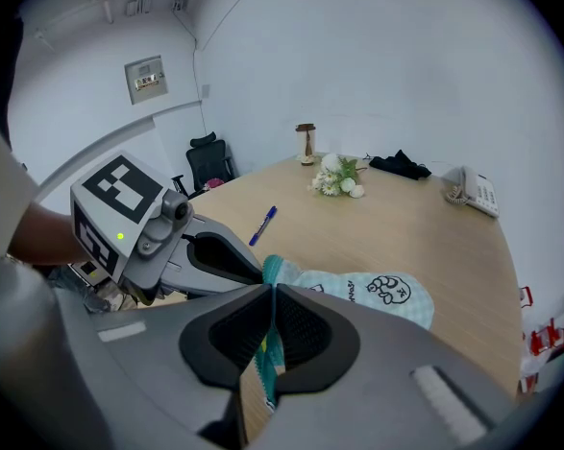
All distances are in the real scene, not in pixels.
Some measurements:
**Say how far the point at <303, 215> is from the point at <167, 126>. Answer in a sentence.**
The point at <167, 126> lies at a distance from the point at <303, 215> of about 228.3 cm.

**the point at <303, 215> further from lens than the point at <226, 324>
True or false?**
True

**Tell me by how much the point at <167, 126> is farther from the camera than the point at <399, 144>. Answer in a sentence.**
The point at <167, 126> sits deeper in the scene than the point at <399, 144>, by 88.4 cm.

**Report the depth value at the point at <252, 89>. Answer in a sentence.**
Relative to the camera, the point at <252, 89> sits at a depth of 89.9 cm.

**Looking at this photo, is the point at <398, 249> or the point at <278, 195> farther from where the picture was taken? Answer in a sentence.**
Comparing the point at <398, 249> with the point at <278, 195>, the object at greater depth is the point at <278, 195>.

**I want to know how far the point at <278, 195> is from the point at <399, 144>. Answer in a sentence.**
The actual distance between the point at <278, 195> and the point at <399, 144> is close to 60.2 cm.

